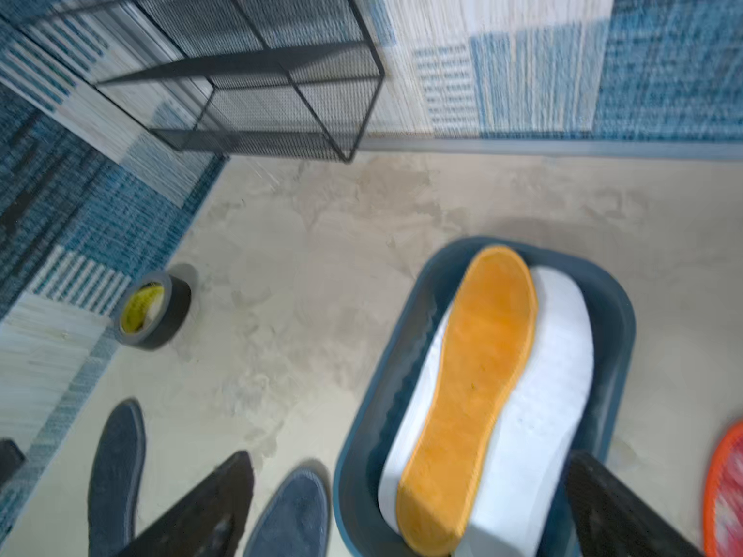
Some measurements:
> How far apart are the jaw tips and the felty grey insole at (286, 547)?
roughly 29.0 cm
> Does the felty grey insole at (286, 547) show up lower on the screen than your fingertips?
yes
